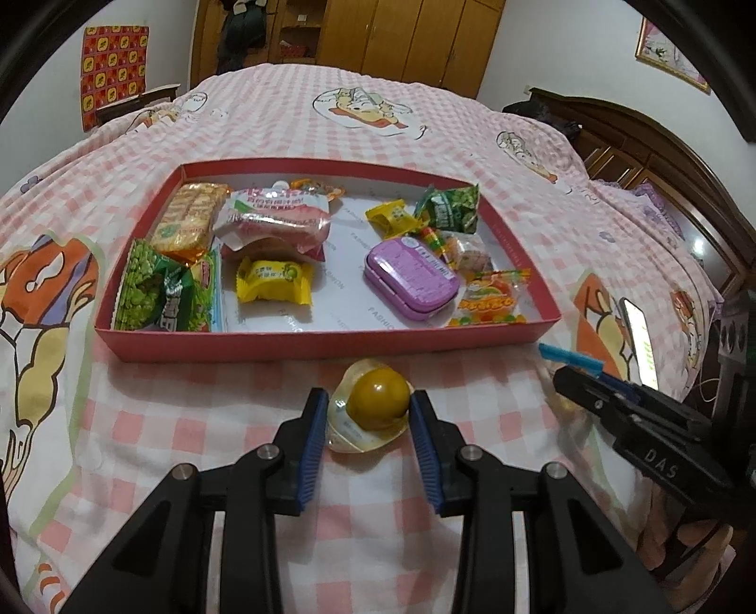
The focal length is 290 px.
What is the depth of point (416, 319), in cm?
17.5
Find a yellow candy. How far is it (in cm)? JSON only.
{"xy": [269, 280], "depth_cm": 14.9}
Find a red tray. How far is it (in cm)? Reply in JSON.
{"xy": [140, 346], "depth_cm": 10.7}
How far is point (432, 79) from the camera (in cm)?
199.9
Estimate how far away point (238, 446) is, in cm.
11.5
